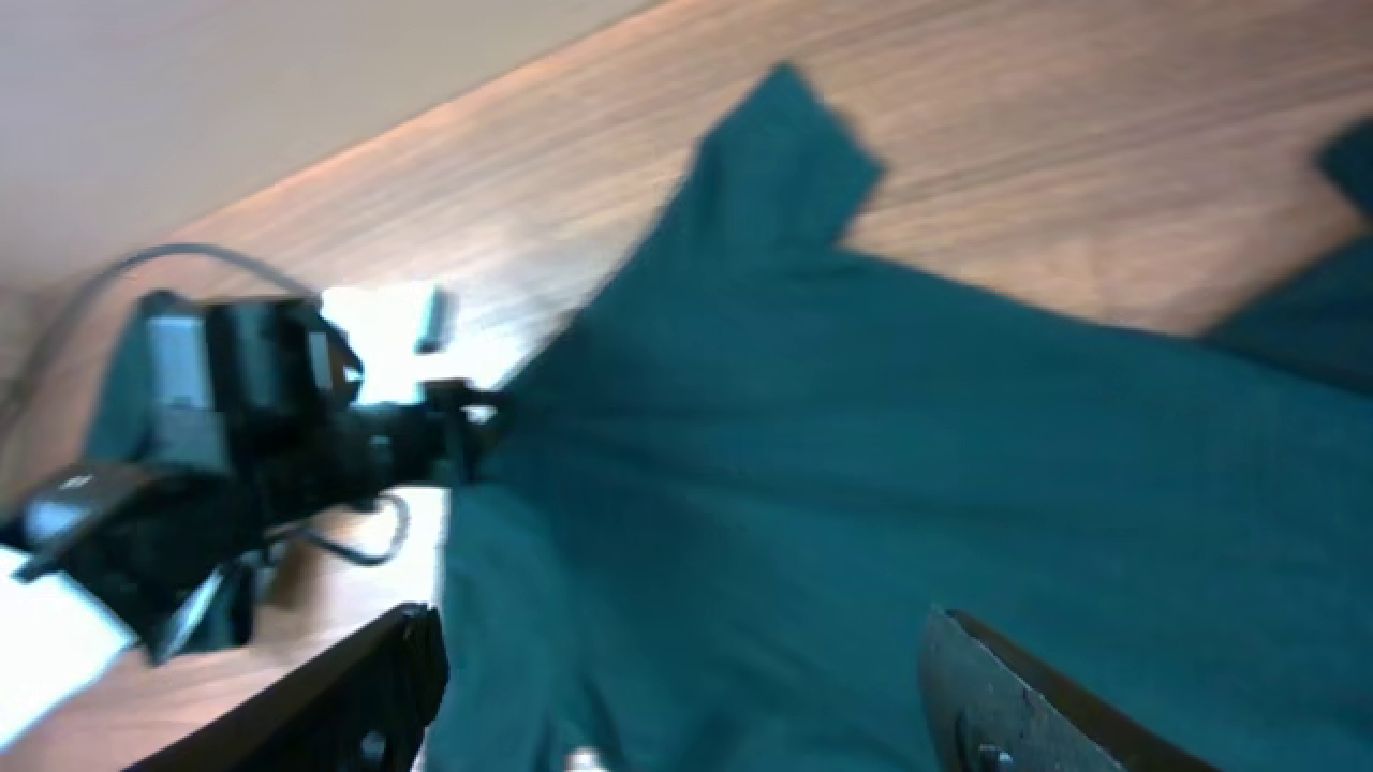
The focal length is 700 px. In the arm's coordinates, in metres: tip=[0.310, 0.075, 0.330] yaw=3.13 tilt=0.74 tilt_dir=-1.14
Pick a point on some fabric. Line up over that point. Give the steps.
Fabric: at (827, 442)
Going straight down, the gripper lands at: (896, 567)
Error right in the image: about -0.038 m
Error up in the image: about 0.075 m
Image right, in the arm's axes = (cos(yaw), sin(yaw)) = (cos(3.13), sin(3.13)) = (-1.000, 0.012)
Image up, in the arm's axes = (-sin(yaw), cos(yaw)) = (-0.012, -1.000)
Move = error right * image right + error up * image up = -0.038 * (-1.000, 0.012) + 0.075 * (-0.012, -1.000) = (0.037, -0.075) m
Target = tip + move = (0.310, 0.075) + (0.037, -0.075) = (0.347, 0.000) m
Length of the move = sqrt(0.037^2 + (-0.075)^2) = 0.084 m
Lined up already (within 0.02 m)? 0.084 >= 0.02, so no
